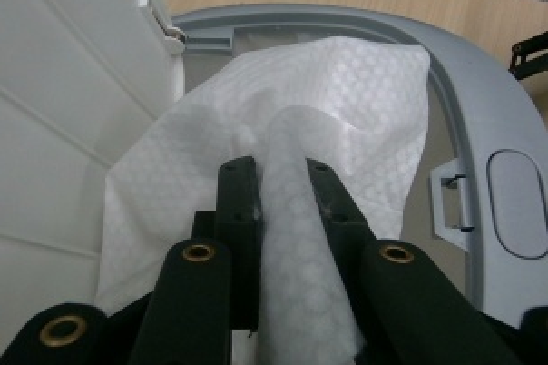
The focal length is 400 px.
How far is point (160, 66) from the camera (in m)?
0.185
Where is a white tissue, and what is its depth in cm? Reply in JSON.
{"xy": [343, 97], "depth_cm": 15.1}
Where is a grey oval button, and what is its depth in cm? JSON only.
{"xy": [521, 227], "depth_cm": 14.3}
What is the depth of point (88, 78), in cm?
13.2
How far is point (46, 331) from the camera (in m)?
0.057
